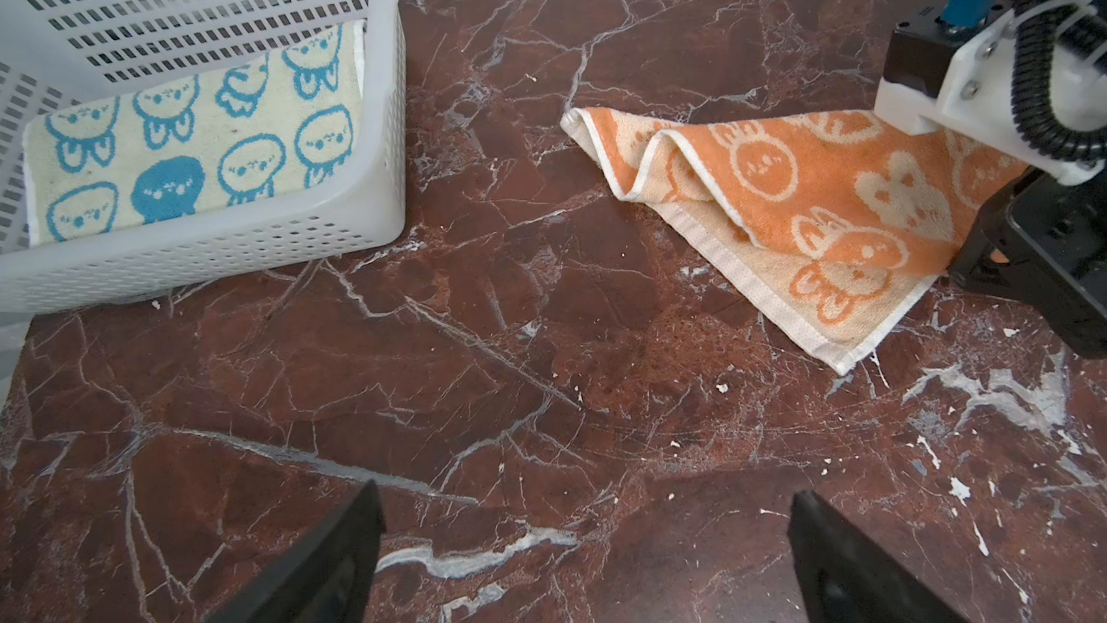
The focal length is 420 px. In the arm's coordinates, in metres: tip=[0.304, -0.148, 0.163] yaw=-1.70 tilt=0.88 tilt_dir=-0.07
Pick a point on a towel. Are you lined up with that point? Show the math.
Towel: at (828, 207)
Where the gripper would land if lowered vertically: (600, 493)
Error right in the picture ≈ 0.154 m
Error up in the picture ≈ 0.157 m
Picture right, in the arm's axes = (cos(yaw), sin(yaw)) = (cos(-1.70), sin(-1.70)) = (-0.129, -0.992)
Picture up, in the arm's axes = (-sin(yaw), cos(yaw)) = (0.992, -0.129)
Move = error right * picture right + error up * picture up = 0.154 * (-0.129, -0.992) + 0.157 * (0.992, -0.129) = (0.136, -0.173) m
New position = tip + move = (0.304, -0.148) + (0.136, -0.173) = (0.440, -0.321) m
Distance to move = sqrt(0.136^2 + (-0.173)^2) = 0.220 m
Lined up (within 0.02 m)? 0.220 >= 0.02, so no
